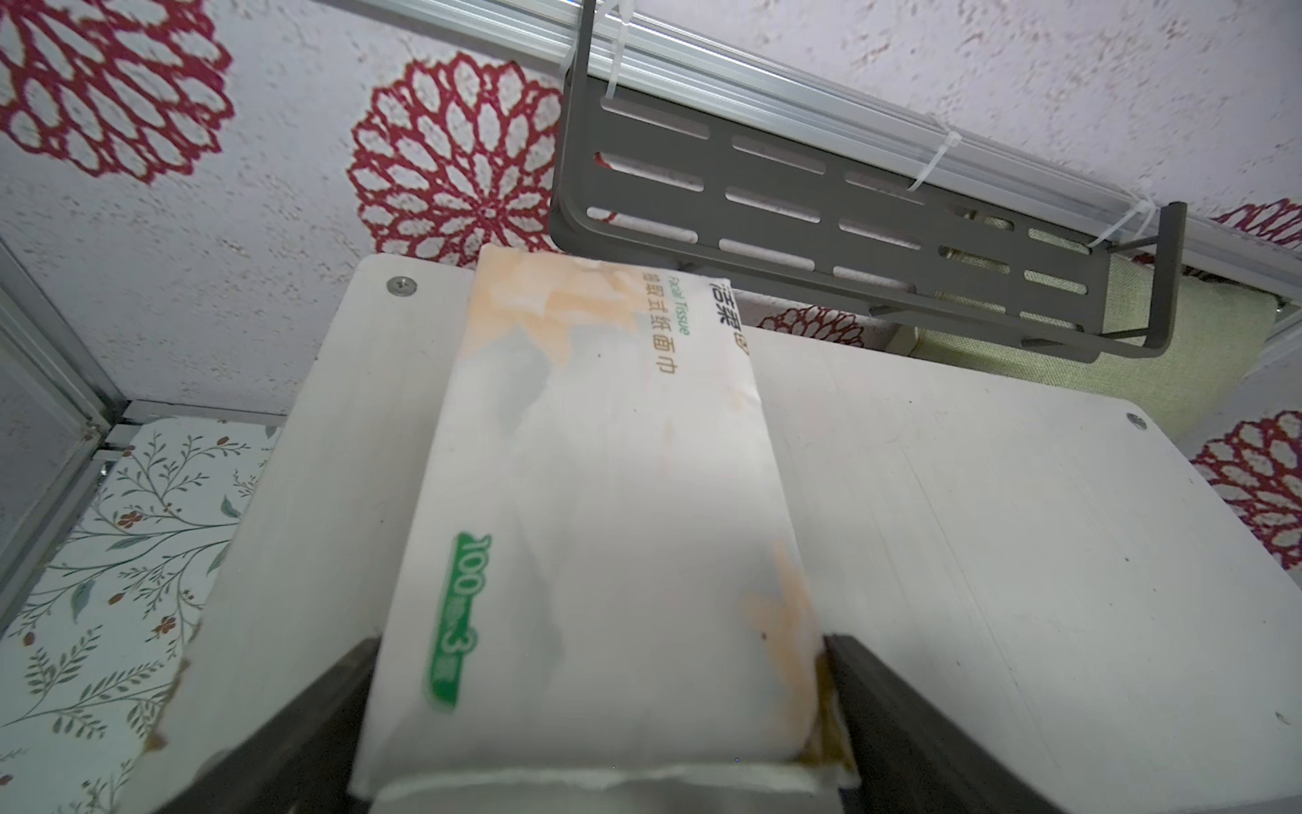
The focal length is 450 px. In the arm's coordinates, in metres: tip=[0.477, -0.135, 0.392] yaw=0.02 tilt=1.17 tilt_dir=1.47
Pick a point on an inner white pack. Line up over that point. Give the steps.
Inner white pack: at (599, 580)
Where the gripper would land: (619, 660)
Error right in the image ≈ -0.009 m
Error up in the image ≈ 0.007 m
Image right, in the arm's axes = (cos(yaw), sin(yaw)) = (cos(0.02), sin(0.02)) = (1.000, 0.020)
Image up, in the arm's axes = (-sin(yaw), cos(yaw)) = (-0.020, 1.000)
Move = error right × image right + error up × image up = -0.009 × (1.000, 0.020) + 0.007 × (-0.020, 1.000) = (-0.009, 0.007) m
Target = tip + move = (0.477, -0.135) + (-0.009, 0.007) = (0.468, -0.128) m
Length of the move = √((-0.009)² + 0.007²) = 0.011 m
Lined up before moving (within 0.02 m)? 0.011 < 0.02, so yes
